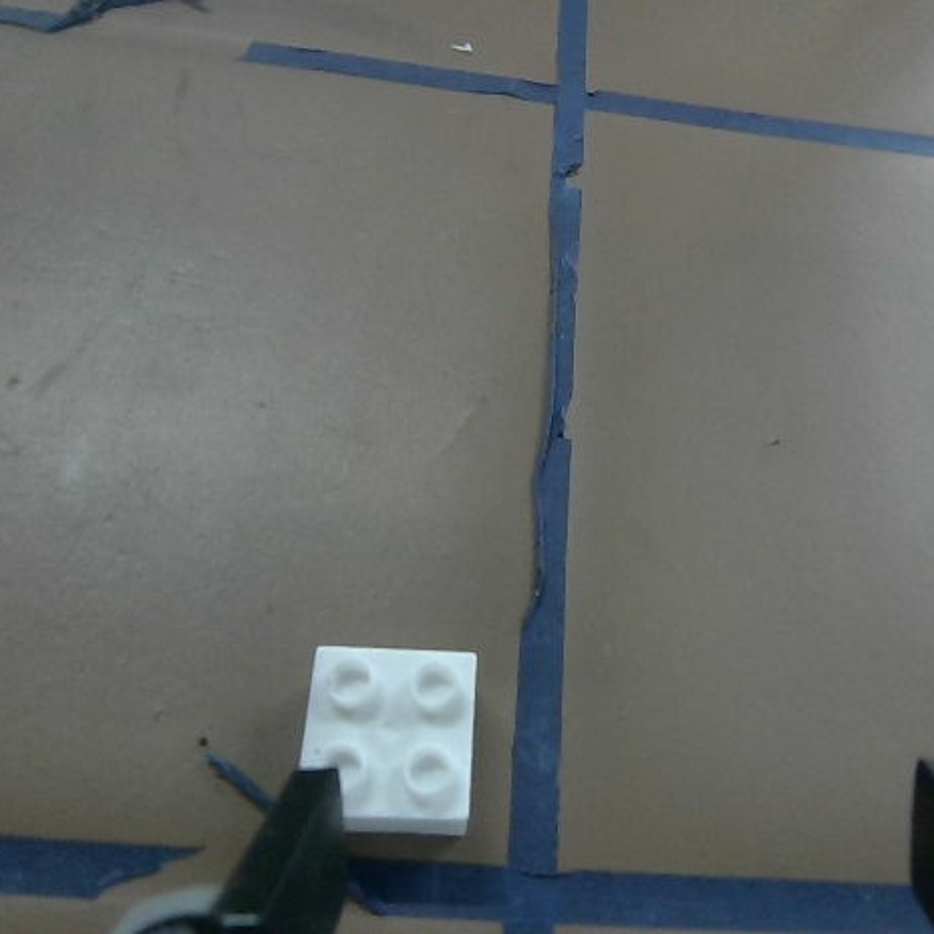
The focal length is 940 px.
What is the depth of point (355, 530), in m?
0.220
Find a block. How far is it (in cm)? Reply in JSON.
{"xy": [391, 711], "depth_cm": 17.7}
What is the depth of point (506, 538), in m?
0.224
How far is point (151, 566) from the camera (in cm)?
20.9
